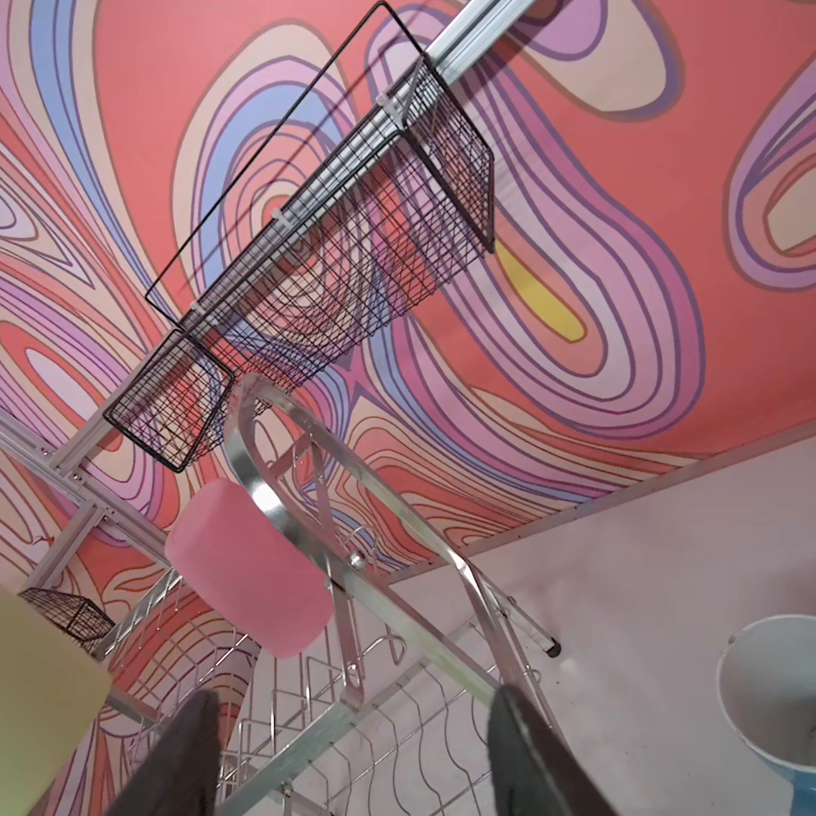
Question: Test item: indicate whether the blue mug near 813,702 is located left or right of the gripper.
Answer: Should be right.

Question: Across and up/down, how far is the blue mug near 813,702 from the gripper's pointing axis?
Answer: Move 0.304 meters right and 0.219 meters down.

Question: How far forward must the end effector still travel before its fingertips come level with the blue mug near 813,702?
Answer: Around 0.159 meters to go.

